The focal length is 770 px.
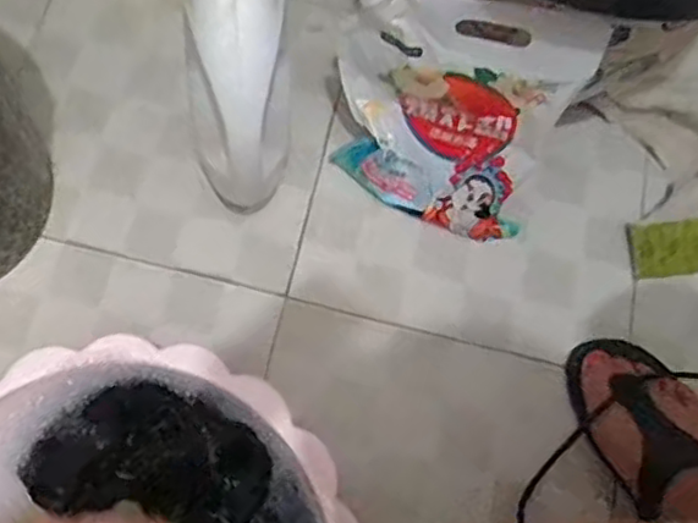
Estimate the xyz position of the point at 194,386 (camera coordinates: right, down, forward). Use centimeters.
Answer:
(-10.5, 8.5, 52.2)

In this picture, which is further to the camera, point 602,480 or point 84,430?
point 602,480

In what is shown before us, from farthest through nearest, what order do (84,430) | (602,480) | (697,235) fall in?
(697,235) > (602,480) > (84,430)

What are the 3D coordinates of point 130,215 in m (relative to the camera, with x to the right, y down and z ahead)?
(-0.194, -0.041, 0.670)

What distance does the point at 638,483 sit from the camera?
0.618m

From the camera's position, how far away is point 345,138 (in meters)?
0.729

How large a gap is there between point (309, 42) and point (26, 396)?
1.376 feet

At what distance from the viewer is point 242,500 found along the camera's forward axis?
521 millimetres

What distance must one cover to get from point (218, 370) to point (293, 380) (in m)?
0.122

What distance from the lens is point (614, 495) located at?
62.6cm

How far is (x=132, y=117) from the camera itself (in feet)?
2.232

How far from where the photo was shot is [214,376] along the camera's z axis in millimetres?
529

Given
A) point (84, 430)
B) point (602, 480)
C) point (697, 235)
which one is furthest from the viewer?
point (697, 235)

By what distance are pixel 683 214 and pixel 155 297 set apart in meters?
0.480

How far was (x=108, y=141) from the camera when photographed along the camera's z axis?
2.229ft

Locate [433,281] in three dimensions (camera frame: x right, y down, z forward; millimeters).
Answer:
(73, 17, 681)

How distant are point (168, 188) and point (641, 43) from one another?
0.402 metres

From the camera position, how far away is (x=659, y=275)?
701mm

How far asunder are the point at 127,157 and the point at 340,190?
193 mm

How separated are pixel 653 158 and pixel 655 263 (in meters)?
0.101

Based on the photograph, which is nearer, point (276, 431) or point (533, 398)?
point (276, 431)

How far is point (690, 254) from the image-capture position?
702 millimetres
